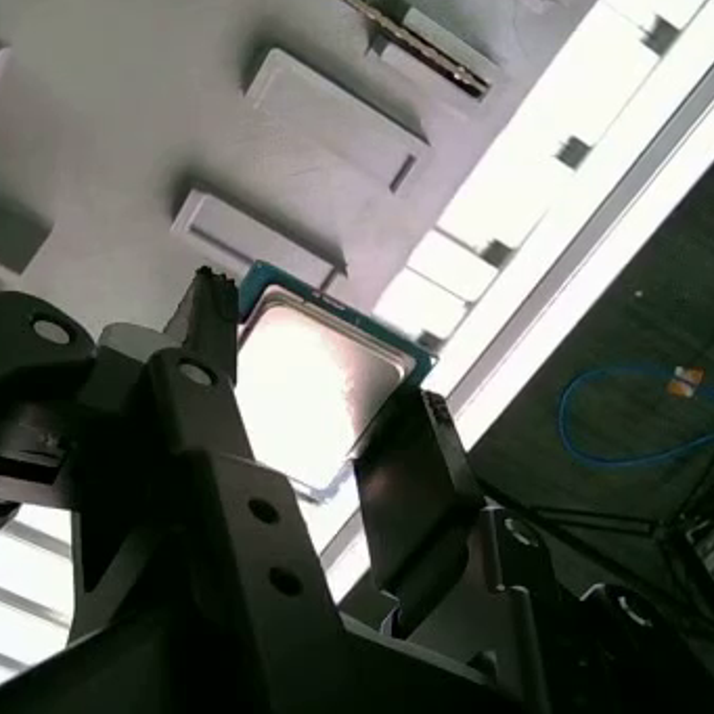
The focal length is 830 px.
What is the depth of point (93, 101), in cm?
25.6
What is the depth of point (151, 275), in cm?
28.6
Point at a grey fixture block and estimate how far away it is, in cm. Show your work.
Position in the image: (287, 88)
Edges: (258, 72), (415, 169)
Size in the image = sqrt((415 - 258)**2 + (169 - 72)**2) = 185 px
True size ~ 5.5 cm
Depth = focal length * true size / size in the image = 830 * 5.5 / 185 = 24.7 cm
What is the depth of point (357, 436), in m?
0.156
